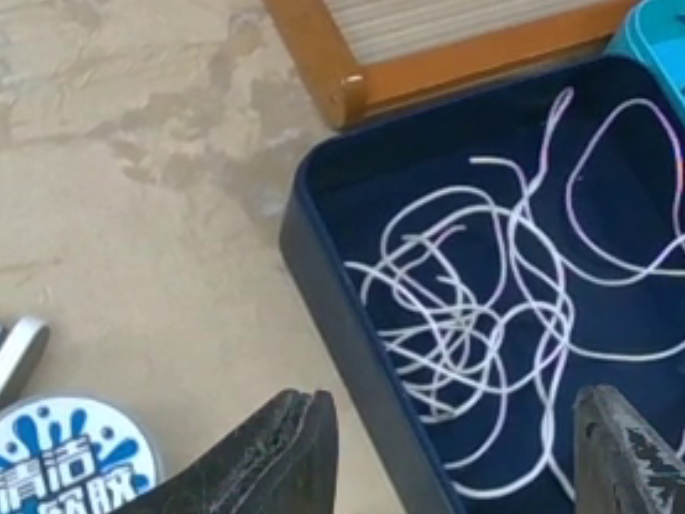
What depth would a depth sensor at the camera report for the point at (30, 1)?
20.3 inches.
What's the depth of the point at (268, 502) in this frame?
4.1 inches.
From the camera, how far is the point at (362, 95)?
19.3 inches.
